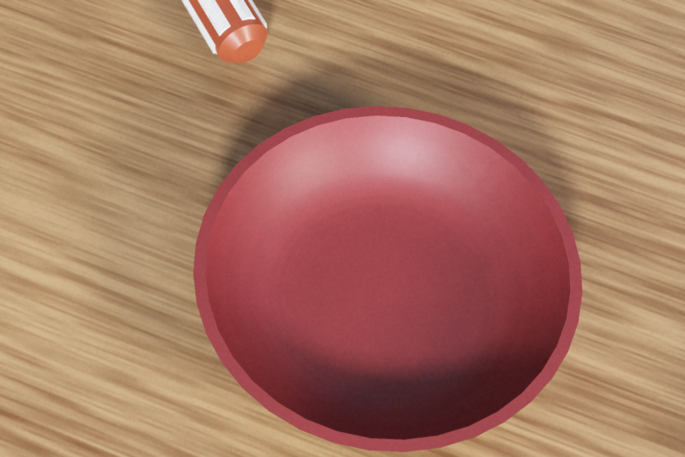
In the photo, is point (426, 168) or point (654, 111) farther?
point (654, 111)

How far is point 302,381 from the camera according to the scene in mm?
352

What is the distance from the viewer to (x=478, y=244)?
1.234 ft

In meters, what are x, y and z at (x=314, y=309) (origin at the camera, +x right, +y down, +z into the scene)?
(-0.007, 0.020, 0.365)

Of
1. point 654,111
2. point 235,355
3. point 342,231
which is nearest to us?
point 235,355

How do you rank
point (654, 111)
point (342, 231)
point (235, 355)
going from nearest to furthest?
point (235, 355)
point (342, 231)
point (654, 111)

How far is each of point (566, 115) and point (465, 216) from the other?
0.049 m

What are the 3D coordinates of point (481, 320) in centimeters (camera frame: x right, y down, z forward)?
(3.5, 2.3, 36.6)

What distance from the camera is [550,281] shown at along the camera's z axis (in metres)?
0.361

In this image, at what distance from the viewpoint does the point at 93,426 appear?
1.150 feet

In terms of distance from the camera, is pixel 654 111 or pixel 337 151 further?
pixel 654 111

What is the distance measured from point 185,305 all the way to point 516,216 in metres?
0.088

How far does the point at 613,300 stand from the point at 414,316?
0.053 m

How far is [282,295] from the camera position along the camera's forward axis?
1.202 ft

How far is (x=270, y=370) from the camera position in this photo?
1.146 ft

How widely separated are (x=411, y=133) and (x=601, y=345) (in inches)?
2.89

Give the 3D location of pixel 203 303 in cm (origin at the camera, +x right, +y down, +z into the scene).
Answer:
(-3.3, 1.8, 34.7)

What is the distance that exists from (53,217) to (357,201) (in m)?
0.080

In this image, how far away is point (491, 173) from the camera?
375 mm

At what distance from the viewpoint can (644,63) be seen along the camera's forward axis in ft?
1.359

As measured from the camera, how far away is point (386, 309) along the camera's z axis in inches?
14.41

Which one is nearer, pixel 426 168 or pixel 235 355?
pixel 235 355

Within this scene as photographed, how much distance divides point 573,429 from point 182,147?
0.128 metres
